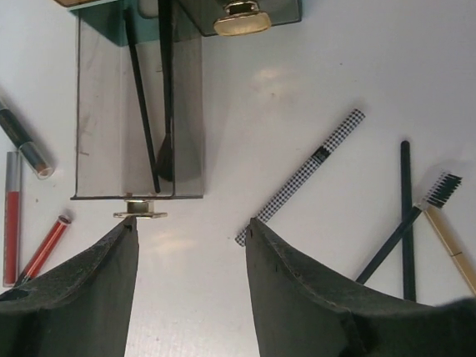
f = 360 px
The fingertips would draw level with the gold-handled brush at 434,215 after a forward move of 5 centimetres.
To be level with the thin black spoolie brush at 448,182, the gripper must still advance 6 centimetres.
Horizontally, the thin black spoolie brush at 448,182 is offset from the gripper to the right.
